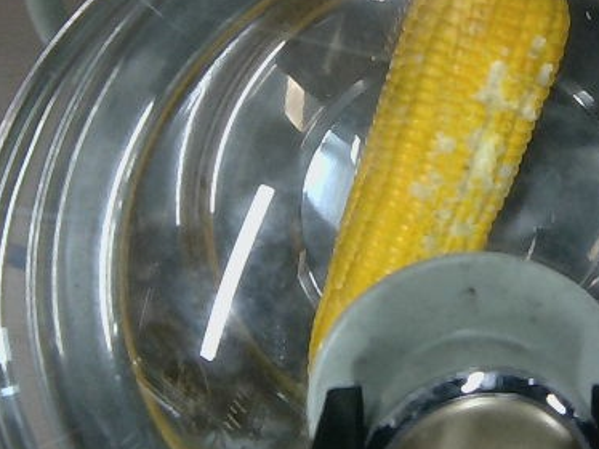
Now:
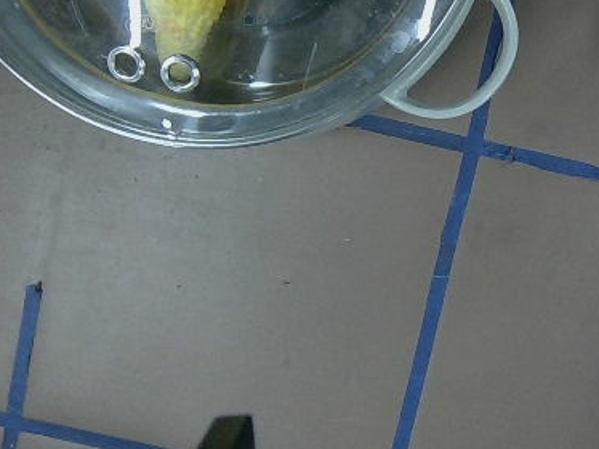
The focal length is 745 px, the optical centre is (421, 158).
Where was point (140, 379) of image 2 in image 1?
out of view
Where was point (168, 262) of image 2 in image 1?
out of view
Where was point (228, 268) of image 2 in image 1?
out of view
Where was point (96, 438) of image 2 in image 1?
out of view
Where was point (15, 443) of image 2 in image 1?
out of view
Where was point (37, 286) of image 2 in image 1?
out of view
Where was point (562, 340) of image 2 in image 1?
out of view
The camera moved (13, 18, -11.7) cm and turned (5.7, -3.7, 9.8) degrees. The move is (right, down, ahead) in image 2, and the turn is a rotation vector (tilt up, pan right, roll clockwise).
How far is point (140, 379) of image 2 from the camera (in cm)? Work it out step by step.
Match in image 1: out of view, so can't triangulate
Estimated depth ≈ 47.0 cm
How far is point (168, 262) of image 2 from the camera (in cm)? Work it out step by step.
Match in image 1: out of view, so can't triangulate
Estimated depth ≈ 46.1 cm
